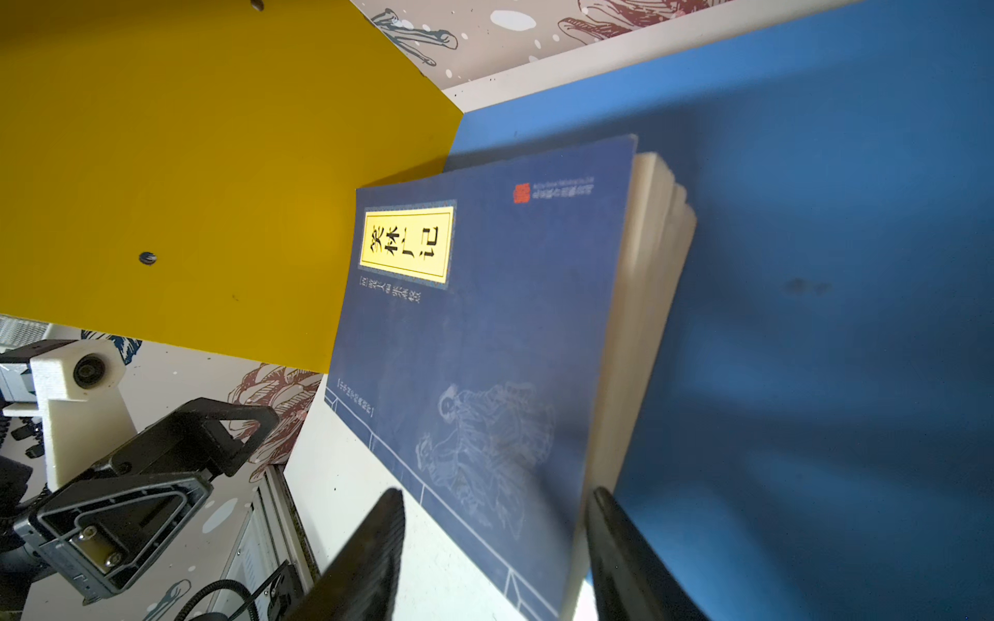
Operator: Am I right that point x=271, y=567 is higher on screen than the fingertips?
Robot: No.
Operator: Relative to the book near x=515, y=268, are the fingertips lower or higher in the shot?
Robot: The fingertips are lower in the shot.
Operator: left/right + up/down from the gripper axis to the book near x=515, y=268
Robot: The gripper should go 8 mm to the right and 45 mm up.
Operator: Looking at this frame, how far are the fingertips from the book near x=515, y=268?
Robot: 66 mm, roughly.
